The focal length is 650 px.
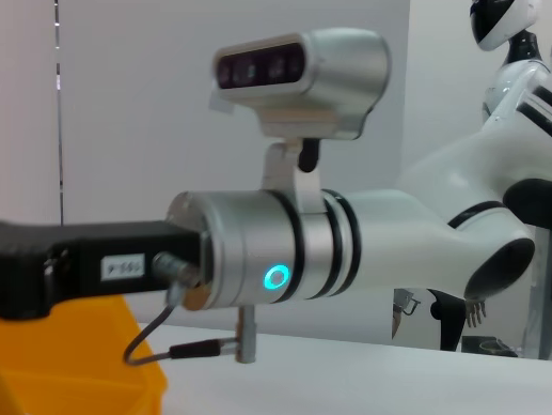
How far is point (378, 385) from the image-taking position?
0.592m

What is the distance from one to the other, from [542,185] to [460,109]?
0.514 m

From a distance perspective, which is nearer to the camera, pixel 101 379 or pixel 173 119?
pixel 101 379

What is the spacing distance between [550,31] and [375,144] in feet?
6.685

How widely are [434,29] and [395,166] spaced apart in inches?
65.90

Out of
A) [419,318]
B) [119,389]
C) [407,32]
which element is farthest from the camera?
[419,318]

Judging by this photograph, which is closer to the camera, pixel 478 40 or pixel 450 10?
pixel 478 40

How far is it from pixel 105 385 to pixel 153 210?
1.168 feet

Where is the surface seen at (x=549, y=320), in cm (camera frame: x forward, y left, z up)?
(189.9, -78.2, -32.4)

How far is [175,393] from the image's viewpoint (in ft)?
1.852

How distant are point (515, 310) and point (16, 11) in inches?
81.85

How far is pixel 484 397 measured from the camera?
0.573m

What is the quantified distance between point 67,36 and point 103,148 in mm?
132

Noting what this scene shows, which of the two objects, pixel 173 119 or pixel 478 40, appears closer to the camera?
pixel 173 119

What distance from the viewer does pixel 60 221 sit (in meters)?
0.783

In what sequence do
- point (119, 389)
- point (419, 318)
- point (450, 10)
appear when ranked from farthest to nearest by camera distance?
point (450, 10) → point (419, 318) → point (119, 389)

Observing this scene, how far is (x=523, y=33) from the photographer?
6.244 ft

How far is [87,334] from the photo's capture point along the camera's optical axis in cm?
42.7

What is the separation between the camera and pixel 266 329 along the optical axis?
754 mm

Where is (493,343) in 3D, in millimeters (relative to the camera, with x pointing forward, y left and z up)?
(2026, -669, -420)

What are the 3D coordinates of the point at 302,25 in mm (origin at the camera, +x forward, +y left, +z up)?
(712, -29, 197)

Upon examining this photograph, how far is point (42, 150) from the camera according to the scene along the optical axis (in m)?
0.735

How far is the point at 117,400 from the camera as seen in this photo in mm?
421
